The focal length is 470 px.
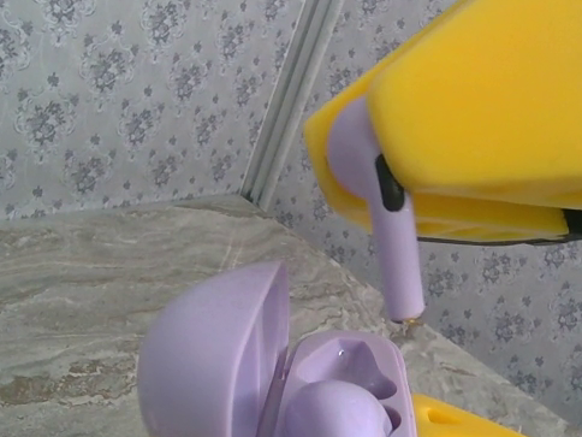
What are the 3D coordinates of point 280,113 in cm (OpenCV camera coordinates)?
(-1.6, -17.3, 80.1)

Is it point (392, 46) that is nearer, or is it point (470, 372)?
point (470, 372)

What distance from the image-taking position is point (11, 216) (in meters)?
0.545

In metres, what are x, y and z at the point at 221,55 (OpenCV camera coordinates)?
(-0.094, -0.222, 0.668)

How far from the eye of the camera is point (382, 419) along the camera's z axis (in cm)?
6.0

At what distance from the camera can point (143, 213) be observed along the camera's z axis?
0.628 meters

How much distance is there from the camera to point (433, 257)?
0.685 meters

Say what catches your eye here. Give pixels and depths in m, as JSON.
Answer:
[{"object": "seated earbud", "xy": [333, 430], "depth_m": 0.055}, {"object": "held earbud", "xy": [396, 252], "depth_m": 0.060}]

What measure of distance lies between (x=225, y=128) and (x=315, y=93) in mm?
159

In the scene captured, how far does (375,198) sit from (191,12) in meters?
0.605

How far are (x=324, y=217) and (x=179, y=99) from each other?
0.297 metres

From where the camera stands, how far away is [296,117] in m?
0.800

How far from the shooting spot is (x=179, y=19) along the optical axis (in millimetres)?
588

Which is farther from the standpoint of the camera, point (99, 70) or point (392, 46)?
point (392, 46)

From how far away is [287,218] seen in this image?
846 mm

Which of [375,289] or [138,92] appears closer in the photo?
[138,92]

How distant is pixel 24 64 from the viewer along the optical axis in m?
0.481

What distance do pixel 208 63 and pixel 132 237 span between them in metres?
0.258
